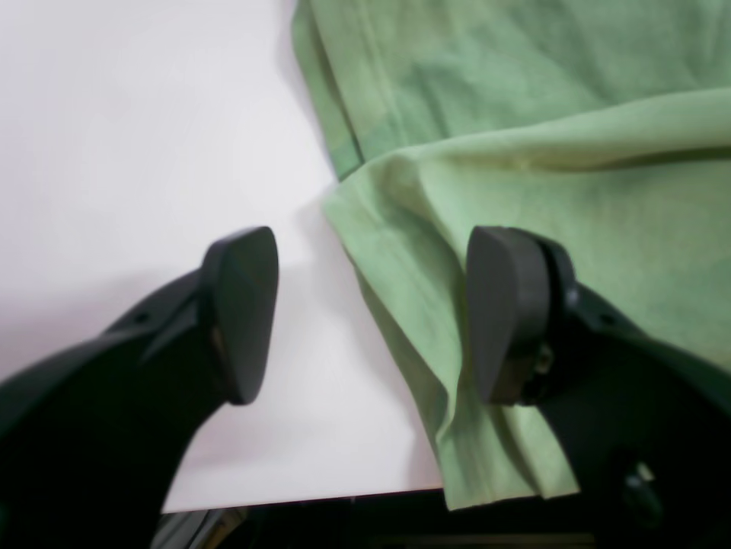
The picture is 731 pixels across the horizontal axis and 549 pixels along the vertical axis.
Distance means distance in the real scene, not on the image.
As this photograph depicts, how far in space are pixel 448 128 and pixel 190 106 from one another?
0.392ft

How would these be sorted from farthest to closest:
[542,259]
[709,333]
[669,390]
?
[709,333], [542,259], [669,390]

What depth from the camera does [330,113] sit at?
0.17 metres

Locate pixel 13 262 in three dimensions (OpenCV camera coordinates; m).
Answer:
(-0.208, -0.007, 0.252)

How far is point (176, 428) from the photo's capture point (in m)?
0.08

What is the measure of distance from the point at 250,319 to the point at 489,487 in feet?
0.45

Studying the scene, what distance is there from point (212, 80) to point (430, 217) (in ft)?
0.39

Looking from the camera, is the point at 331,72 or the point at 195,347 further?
the point at 331,72

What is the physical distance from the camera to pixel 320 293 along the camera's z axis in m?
0.19

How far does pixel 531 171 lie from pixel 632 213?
0.04 meters

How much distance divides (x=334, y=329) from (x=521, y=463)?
10.0 centimetres

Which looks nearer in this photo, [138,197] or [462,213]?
[462,213]

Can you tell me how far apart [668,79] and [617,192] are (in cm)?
4.0

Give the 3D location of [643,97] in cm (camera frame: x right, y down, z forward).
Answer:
(9.6, -6.1, 13.9)

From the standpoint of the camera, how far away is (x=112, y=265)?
228 mm

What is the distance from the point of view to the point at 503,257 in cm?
8.6

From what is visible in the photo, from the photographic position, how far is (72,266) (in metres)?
0.24

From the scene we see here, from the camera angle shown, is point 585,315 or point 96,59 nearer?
point 585,315

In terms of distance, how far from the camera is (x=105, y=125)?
21.2 cm

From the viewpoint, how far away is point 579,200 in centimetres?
15.0

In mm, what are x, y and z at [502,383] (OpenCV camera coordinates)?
(29, 23, 86)

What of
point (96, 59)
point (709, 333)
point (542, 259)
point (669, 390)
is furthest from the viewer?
point (96, 59)

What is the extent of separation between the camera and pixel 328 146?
17.7cm
